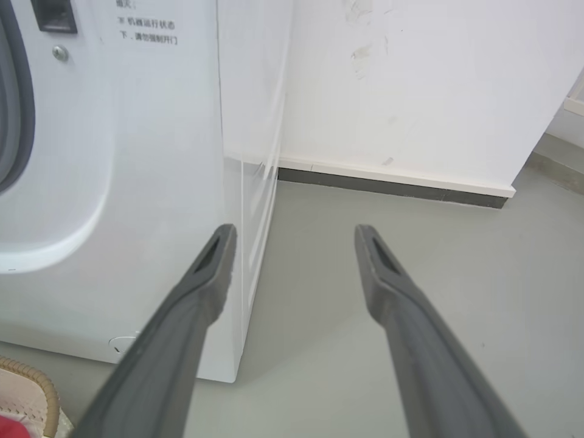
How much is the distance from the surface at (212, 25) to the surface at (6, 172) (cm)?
22.9
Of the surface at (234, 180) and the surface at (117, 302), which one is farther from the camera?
surface at (117, 302)
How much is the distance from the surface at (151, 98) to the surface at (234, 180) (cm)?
8.9
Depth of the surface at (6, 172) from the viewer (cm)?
24.3
